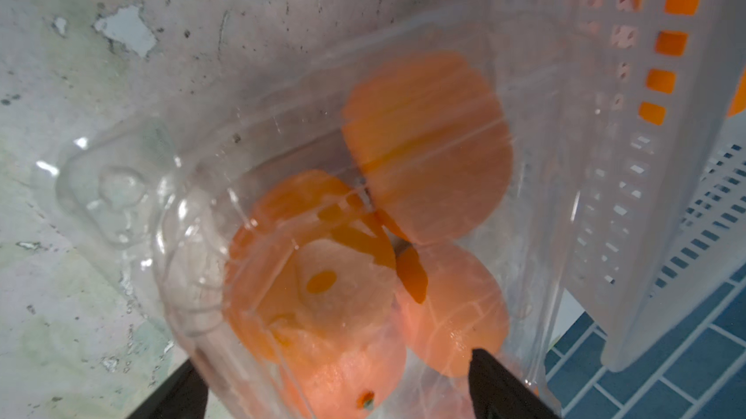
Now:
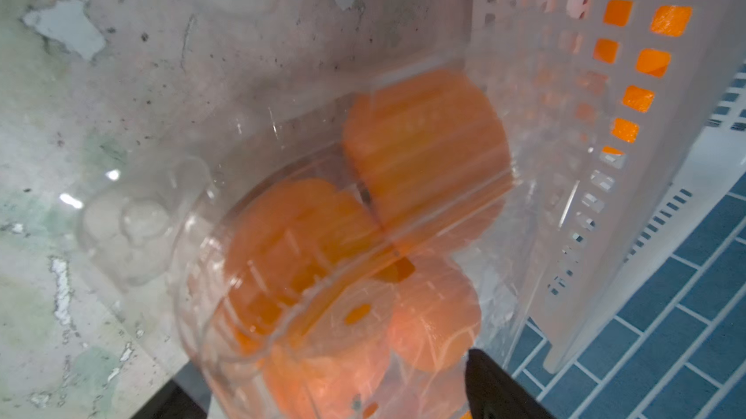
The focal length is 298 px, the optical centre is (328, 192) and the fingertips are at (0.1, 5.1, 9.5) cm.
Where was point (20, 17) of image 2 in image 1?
[92, 24]
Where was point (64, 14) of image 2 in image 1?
[124, 19]
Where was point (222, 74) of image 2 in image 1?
[253, 63]
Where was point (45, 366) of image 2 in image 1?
[113, 333]
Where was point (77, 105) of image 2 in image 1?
[135, 97]
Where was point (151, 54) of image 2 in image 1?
[193, 48]
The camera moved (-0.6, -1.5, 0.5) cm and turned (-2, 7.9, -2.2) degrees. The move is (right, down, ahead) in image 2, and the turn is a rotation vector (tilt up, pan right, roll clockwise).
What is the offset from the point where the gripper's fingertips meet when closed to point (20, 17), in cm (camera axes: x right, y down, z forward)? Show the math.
Same point in image 1: (92, 24)
Lens distortion: small
Without the rotation = (92, 24) rotated by (2, -7.9, 2.2) degrees = (18, -25)
Disparity in y = -25 - 17 = -42 px
Pixels from centre = -25 - 192 = -217 px
Depth = (focal length * move down - pixels from centre * move ahead) / disparity = (298 * (-1.5) - (-217) * 0.5) / (-42) = (-447 - (-108.5)) / (-42) = -338.5 / (-42) = 8.1 cm
Right of the camera: about -8.4 cm
Down from the camera: about -4.4 cm
Offset = (right, down, depth) - fingertips = (-8.4, -4.4, 8.1) - (0.1, 5.1, 9.5) = (-8.5, -9.5, -1.4) cm
Would closing now pinch that exact spot? no
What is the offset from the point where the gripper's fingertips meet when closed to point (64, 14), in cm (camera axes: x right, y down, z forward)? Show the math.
Same point in image 1: (124, 19)
Lens distortion: small
Without the rotation = (124, 19) rotated by (2, -7.9, 2.2) degrees = (59, -26)
Disparity in y = -26 - 14 = -40 px
Pixels from centre = -26 - 192 = -218 px
Depth = (focal length * move down - pixels from centre * move ahead) / disparity = (298 * (-1.5) - (-218) * 0.5) / (-40) = (-447 - (-109)) / (-40) = -338 / (-40) = 8.4 cm
Right of the camera: about -7.5 cm
Down from the camera: about -4.7 cm
Offset = (right, down, depth) - fingertips = (-7.5, -4.7, 8.4) - (0.1, 5.1, 9.5) = (-7.6, -9.8, -1.1) cm
Would closing now pinch that exact spot? no
